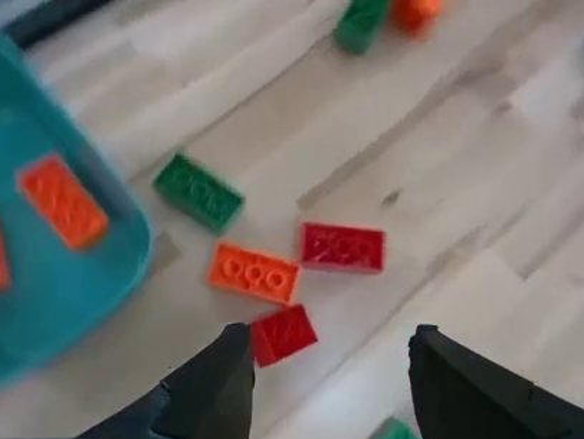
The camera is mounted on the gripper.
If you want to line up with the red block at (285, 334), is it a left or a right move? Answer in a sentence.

I'd say left.

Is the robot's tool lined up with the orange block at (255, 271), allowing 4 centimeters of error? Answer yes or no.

no

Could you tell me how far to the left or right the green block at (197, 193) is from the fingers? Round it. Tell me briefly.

Should be 8 centimeters left.

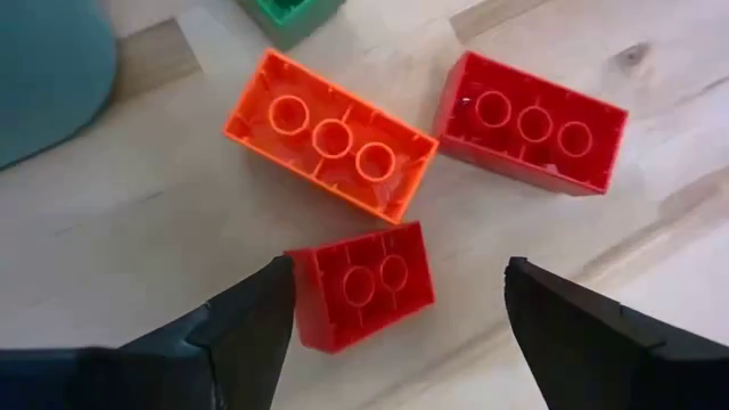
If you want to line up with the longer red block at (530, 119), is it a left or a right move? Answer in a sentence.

I'd say right.

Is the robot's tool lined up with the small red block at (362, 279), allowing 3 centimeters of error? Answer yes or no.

yes

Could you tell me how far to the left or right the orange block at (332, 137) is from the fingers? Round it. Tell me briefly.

Should be 2 centimeters left.

